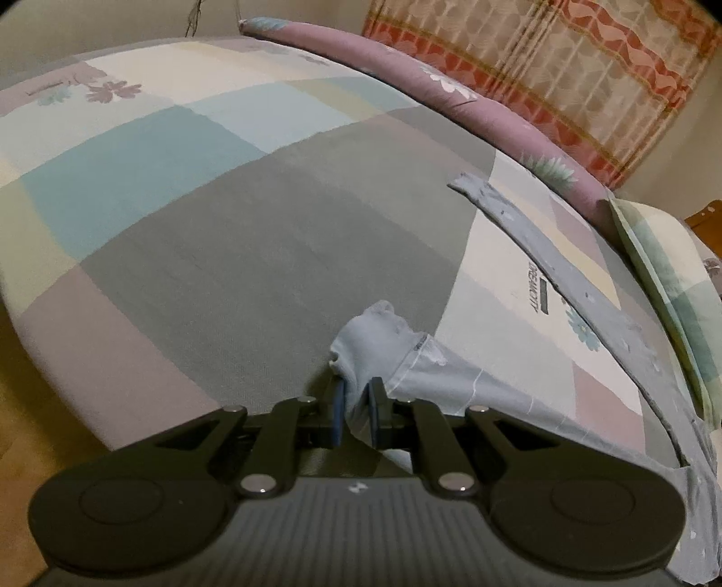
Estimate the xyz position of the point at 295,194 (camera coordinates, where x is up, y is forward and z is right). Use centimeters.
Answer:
(10.4, 30.6, -5.9)

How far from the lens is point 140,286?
0.186 metres

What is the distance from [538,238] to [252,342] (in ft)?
1.563

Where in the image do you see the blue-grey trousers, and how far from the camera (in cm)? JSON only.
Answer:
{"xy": [384, 339], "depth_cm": 18.4}

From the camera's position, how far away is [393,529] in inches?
1.87

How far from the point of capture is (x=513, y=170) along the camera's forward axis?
726mm

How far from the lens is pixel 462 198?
1.476 ft

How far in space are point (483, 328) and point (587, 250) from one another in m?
0.521

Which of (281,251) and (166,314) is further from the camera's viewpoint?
(281,251)

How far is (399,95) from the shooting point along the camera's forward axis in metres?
0.776

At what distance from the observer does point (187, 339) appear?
0.590 feet

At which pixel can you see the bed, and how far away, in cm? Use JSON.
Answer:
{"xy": [235, 253], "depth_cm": 23.3}

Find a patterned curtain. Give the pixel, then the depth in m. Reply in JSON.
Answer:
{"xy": [564, 68], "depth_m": 1.570}

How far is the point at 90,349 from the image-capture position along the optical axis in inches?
5.80

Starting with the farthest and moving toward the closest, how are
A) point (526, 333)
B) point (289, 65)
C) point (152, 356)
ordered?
point (289, 65)
point (526, 333)
point (152, 356)

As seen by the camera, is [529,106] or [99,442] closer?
[99,442]

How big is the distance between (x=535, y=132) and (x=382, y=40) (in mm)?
1870

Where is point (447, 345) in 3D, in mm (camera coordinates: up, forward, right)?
(-32, 256, 70)

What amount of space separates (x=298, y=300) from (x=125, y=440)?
0.473ft

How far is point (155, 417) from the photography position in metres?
0.145
